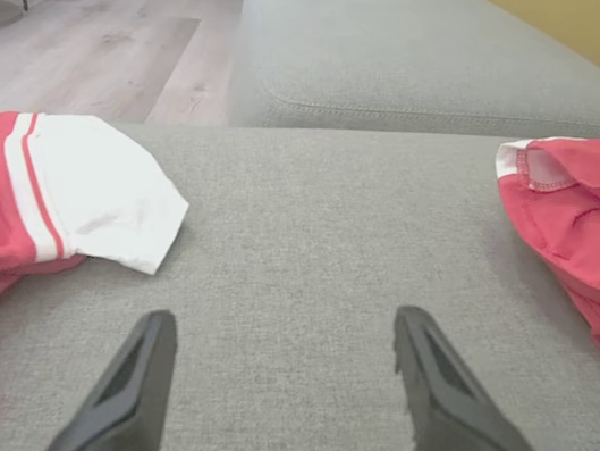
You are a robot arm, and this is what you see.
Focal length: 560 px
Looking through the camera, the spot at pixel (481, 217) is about 13.9 in away.
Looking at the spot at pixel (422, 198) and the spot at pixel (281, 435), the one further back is the spot at pixel (422, 198).
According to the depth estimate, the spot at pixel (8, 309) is 10.1 in from the camera.
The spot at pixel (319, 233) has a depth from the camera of 12.8 in.
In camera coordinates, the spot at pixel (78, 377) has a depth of 9.0 in.
